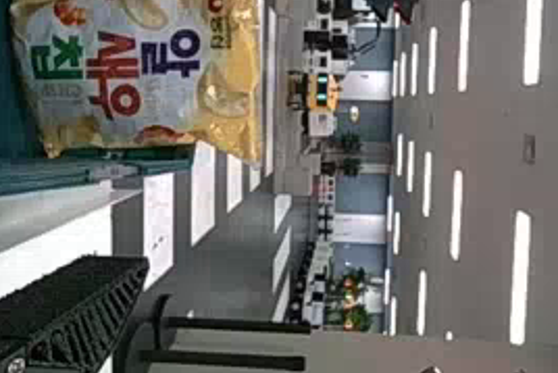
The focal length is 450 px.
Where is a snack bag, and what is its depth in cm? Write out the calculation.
Pixel: (138, 59)
Opposite edges: (21, 69), (258, 62)
Span in pixels = √((258 − 21)² + (69 − 62)²) = 237 px
Physical span ≈ 21.5 cm
Depth = focal length × physical span ÷ span in pixels = 450 × 21.5 ÷ 237 = 40.8 cm
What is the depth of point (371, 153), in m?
13.108
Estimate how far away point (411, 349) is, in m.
2.805
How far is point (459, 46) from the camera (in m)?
6.669
